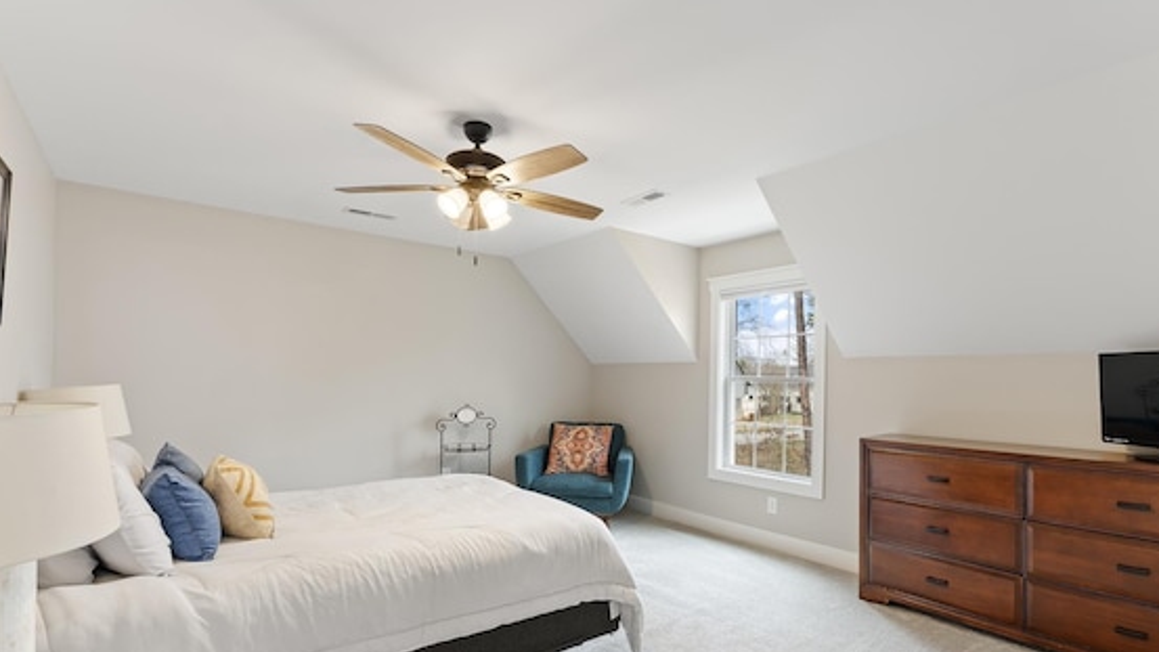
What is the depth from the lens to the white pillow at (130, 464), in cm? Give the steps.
Edge pixels: (110, 439), (144, 478)
Physical size across the view ≈ 21.4 cm
Size in the image = sqrt((144 - 110)^2 + (478 - 439)^2) = 52 px
Focal length ≈ 590 px
Depth = focal length * physical size / size in the image = 590 * 21.4 / 52 = 242.8 cm
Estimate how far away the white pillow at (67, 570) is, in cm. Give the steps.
Edge pixels: (37, 576), (98, 563)
Physical size across the view ≈ 18.3 cm
Size in the image = sqrt((98 - 37)^2 + (576 - 563)^2) = 62 px
Depth = focal length * physical size / size in the image = 590 * 18.3 / 62 = 174.1 cm
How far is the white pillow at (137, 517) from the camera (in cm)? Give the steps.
Edge pixels: (111, 465), (173, 567)
Physical size across the view ≈ 36.8 cm
Size in the image = sqrt((173 - 111)^2 + (567 - 465)^2) = 119 px
Depth = focal length * physical size / size in the image = 590 * 36.8 / 119 = 182.5 cm
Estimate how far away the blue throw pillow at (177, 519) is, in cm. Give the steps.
Edge pixels: (163, 465), (208, 561)
Physical size across the view ≈ 37.3 cm
Size in the image = sqrt((208 - 163)^2 + (561 - 465)^2) = 106 px
Depth = focal length * physical size / size in the image = 590 * 37.3 / 106 = 207.6 cm
